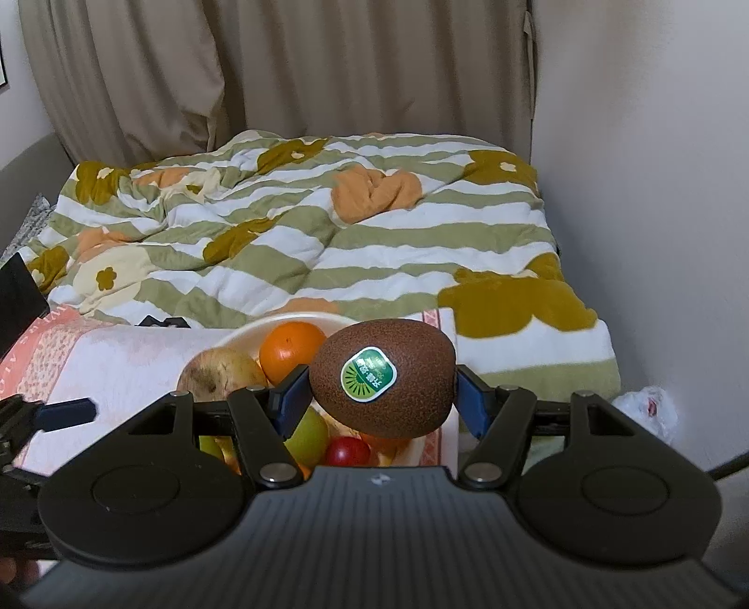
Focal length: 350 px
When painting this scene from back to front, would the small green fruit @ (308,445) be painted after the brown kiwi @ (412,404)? no
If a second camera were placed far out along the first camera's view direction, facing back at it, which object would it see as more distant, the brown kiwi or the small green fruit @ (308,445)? the brown kiwi
